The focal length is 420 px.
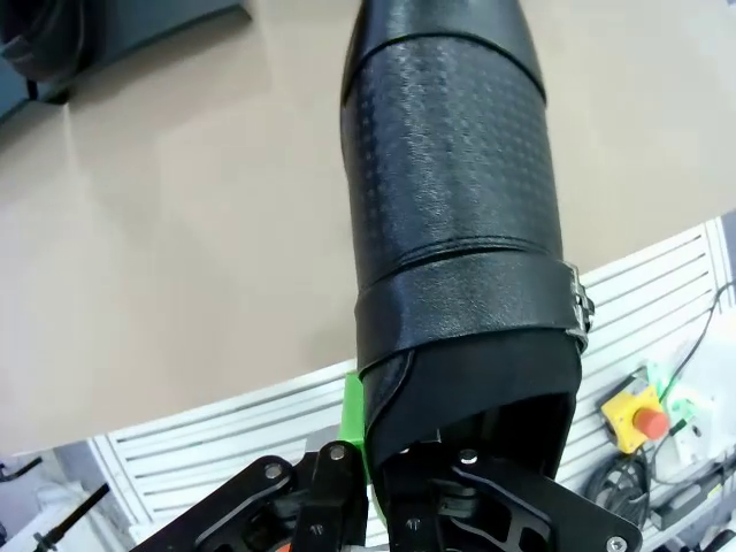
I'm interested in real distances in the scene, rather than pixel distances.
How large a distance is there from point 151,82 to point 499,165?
378 mm

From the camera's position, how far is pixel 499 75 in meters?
0.112

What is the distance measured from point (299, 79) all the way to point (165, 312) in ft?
0.808

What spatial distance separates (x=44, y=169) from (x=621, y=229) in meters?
0.607

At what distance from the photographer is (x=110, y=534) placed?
1216 millimetres

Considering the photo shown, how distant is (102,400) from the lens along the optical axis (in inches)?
14.12

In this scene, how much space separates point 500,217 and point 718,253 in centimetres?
67.3

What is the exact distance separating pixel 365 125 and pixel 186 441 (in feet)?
1.743

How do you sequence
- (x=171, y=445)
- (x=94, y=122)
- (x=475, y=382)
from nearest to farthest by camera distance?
(x=475, y=382), (x=94, y=122), (x=171, y=445)

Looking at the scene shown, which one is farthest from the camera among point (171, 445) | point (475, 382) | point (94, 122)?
point (171, 445)

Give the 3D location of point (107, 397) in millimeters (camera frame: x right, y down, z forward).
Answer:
(-270, 118, 359)

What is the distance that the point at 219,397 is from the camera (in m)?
0.362

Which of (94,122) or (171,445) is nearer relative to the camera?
(94,122)

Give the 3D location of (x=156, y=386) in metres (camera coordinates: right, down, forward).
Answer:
(-0.206, 0.101, 0.360)

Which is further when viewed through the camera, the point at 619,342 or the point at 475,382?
the point at 619,342

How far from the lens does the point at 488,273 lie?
97mm

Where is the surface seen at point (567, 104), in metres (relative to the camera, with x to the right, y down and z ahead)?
(0.195, -0.177, 0.354)

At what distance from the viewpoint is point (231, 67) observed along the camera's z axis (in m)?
0.340

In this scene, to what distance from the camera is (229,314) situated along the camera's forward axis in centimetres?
35.7

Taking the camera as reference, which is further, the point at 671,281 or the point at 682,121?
the point at 671,281

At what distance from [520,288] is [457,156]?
0.038m

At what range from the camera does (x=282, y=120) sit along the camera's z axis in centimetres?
34.6

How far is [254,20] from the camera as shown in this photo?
1.105 feet
